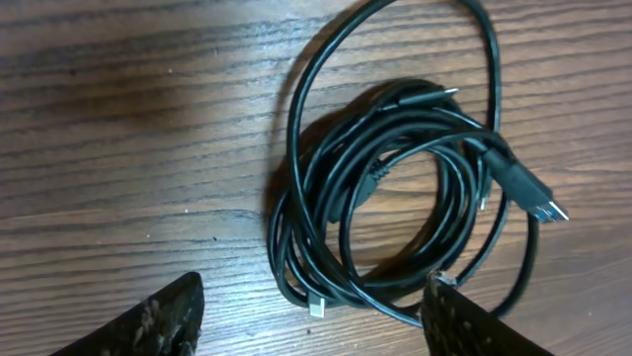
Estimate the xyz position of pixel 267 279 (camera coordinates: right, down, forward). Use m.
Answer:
(-0.026, 0.052, 0.167)

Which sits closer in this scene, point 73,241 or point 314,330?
point 73,241

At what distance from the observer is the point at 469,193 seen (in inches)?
6.72

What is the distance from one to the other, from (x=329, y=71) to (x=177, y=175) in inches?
3.09

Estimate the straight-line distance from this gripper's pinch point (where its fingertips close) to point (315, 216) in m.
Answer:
0.05

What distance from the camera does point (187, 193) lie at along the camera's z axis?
0.14m

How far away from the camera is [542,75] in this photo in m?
0.17

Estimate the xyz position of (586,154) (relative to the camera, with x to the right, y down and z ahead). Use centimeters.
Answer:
(17.5, -1.5, 20.7)

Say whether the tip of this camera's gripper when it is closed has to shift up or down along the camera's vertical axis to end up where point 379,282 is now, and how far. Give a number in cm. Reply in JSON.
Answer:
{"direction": "down", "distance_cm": 2.1}

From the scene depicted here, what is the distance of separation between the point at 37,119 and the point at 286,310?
14.1 cm

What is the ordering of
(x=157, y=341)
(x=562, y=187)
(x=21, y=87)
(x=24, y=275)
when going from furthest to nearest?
(x=562, y=187) > (x=24, y=275) > (x=21, y=87) > (x=157, y=341)

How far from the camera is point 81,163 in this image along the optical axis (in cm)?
12.3

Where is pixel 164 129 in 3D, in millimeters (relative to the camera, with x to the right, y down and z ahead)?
(-61, -20, 127)

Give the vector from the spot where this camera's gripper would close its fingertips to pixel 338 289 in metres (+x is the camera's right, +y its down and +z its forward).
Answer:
(0.011, 0.018, 0.055)

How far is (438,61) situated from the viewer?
15.3 cm

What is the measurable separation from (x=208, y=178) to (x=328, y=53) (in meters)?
0.07

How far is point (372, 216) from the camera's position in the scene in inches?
6.79

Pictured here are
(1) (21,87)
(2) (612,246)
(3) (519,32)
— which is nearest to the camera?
(1) (21,87)

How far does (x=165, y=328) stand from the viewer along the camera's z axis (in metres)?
0.07

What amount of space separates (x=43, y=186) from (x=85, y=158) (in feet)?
0.06

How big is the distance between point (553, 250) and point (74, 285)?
0.29 meters

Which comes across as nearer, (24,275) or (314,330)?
(24,275)

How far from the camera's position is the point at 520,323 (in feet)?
0.83

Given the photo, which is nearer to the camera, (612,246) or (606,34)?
(606,34)

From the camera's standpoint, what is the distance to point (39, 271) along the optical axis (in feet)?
0.43

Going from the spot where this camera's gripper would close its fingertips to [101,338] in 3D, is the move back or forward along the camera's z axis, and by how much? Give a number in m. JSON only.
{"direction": "back", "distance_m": 0.038}

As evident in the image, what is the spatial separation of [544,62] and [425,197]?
0.10 m
